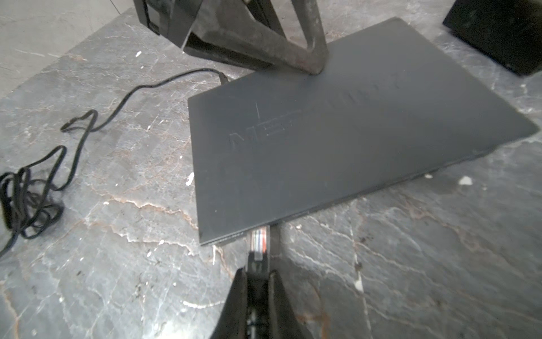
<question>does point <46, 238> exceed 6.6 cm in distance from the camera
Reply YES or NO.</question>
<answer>YES</answer>
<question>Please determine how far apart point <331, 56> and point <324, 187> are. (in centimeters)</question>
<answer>9.2 cm</answer>
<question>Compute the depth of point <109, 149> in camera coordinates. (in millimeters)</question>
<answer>175 mm</answer>
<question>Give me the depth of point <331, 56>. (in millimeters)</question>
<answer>131 mm</answer>
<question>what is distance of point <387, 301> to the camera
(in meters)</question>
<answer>0.087 m</answer>
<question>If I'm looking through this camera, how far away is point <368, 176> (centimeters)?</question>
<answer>9.0 cm</answer>
